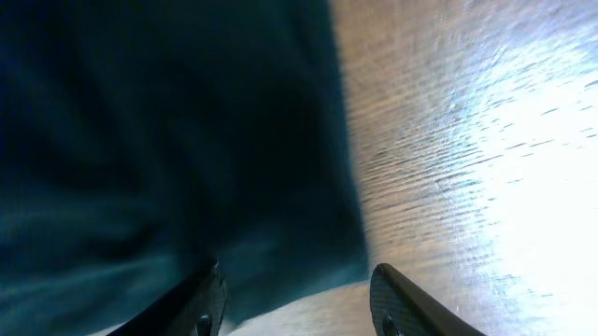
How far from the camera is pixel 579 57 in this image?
2.75 inches

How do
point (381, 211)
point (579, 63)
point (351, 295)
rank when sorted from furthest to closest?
point (351, 295), point (381, 211), point (579, 63)

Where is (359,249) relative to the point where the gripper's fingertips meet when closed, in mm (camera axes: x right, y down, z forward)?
(23, -5, 15)

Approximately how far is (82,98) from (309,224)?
0.080 meters

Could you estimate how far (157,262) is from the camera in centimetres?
12.1

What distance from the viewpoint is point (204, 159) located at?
0.314 feet

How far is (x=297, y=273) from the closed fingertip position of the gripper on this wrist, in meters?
0.025

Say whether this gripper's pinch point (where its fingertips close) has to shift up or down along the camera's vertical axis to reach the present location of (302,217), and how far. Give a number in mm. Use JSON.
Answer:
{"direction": "up", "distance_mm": 17}

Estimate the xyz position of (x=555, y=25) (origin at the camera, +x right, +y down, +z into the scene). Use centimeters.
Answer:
(5.8, -3.2, 6.7)

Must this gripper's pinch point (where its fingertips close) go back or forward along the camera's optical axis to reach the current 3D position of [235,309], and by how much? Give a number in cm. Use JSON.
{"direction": "forward", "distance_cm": 4.1}

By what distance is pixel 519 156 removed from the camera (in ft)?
0.275

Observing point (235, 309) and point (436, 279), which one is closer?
point (436, 279)

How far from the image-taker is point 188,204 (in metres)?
0.106

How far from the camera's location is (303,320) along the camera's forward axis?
0.444ft

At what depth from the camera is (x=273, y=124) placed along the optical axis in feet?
0.289

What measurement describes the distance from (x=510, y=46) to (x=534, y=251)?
7.0 centimetres

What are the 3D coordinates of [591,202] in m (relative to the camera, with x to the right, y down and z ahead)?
(0.087, 0.010, 0.088)

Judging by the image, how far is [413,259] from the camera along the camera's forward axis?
108mm

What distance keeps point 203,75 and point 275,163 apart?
0.108 feet

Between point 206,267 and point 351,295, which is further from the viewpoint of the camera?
point 351,295

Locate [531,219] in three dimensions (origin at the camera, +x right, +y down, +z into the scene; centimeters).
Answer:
(7.4, 1.7, 9.4)

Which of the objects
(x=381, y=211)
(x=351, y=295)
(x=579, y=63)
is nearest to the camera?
(x=579, y=63)

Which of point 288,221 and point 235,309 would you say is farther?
point 235,309

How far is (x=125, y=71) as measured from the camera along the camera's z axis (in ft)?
0.273

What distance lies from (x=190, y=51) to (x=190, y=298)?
0.062 m

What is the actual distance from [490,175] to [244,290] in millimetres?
101

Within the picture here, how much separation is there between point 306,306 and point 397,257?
4.7 centimetres
